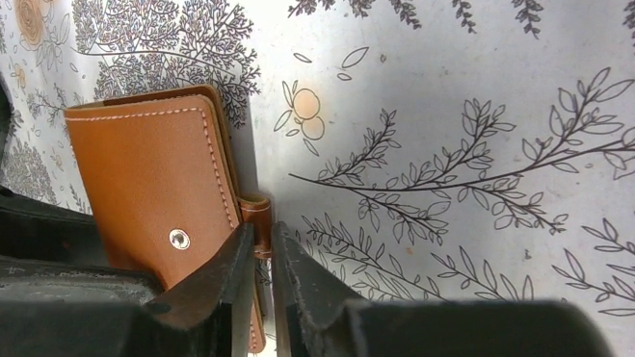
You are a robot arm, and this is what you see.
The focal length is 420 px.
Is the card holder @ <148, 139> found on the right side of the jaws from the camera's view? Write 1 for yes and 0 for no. 0
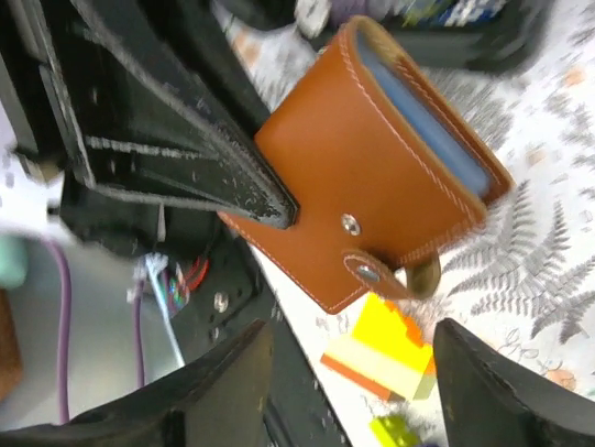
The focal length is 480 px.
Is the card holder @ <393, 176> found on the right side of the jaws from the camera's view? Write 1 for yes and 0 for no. 1
